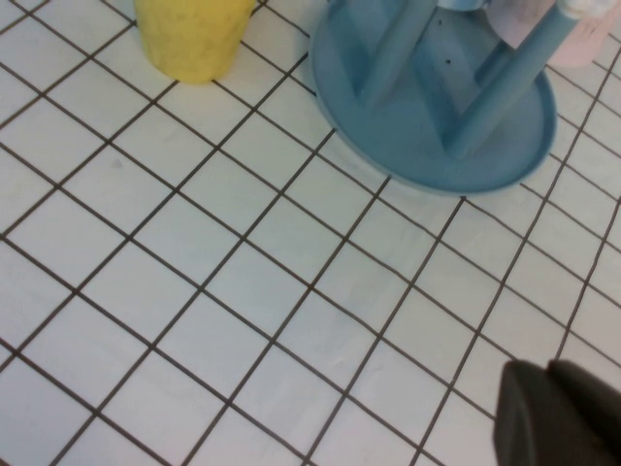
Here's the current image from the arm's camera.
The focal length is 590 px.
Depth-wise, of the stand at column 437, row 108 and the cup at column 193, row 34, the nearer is the cup.
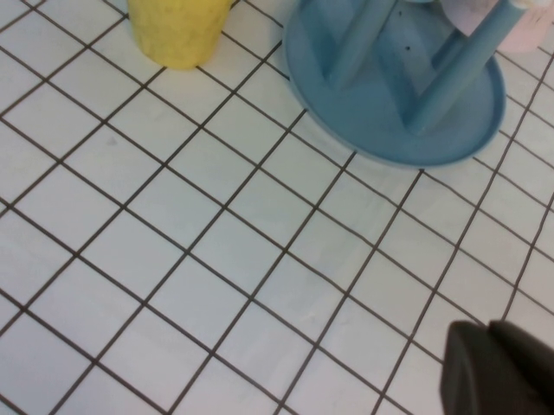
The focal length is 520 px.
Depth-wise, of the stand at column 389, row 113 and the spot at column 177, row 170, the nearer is the spot at column 177, row 170.
